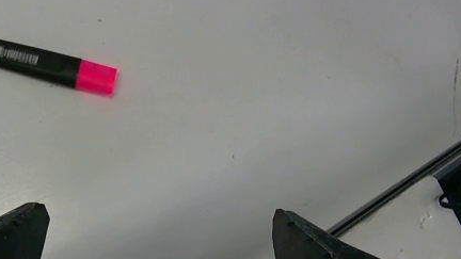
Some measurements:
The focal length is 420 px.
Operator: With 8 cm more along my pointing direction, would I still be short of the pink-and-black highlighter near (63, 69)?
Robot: Yes.
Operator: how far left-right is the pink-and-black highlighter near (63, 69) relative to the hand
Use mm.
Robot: 90 mm to the left.
